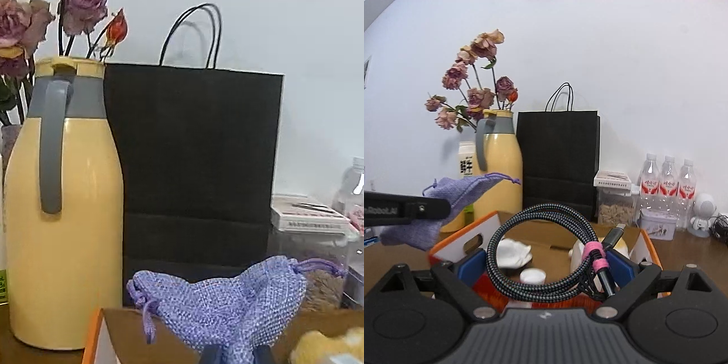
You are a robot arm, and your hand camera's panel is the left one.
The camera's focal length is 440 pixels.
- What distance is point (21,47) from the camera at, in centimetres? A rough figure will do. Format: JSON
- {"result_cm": 47}
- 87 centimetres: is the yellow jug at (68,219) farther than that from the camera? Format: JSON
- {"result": false}
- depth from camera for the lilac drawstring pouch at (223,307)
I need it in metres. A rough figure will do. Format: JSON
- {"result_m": 0.16}
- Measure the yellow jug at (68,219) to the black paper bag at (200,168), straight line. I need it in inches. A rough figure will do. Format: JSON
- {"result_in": 8}
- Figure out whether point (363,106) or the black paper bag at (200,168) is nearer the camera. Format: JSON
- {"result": "black paper bag at (200,168)"}
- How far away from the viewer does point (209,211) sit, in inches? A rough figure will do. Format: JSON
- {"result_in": 23}
